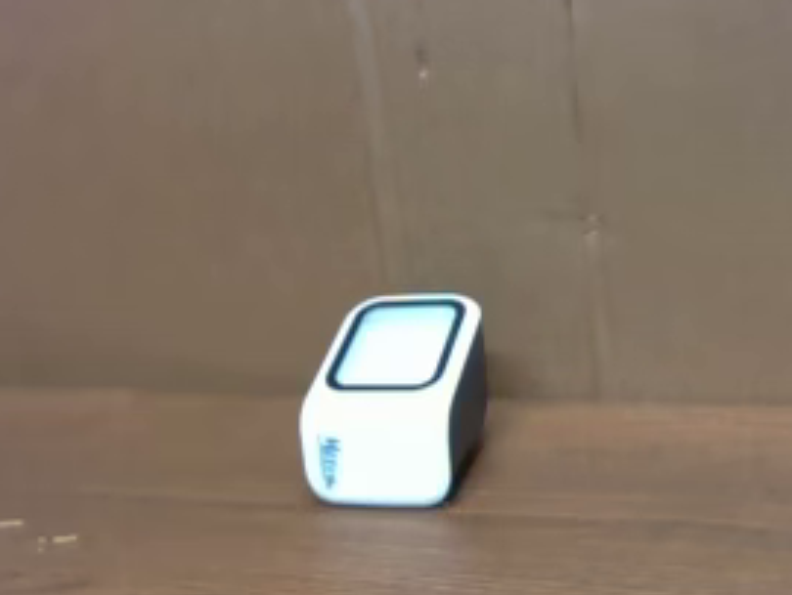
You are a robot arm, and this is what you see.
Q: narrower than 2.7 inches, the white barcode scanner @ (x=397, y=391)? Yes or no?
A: No.
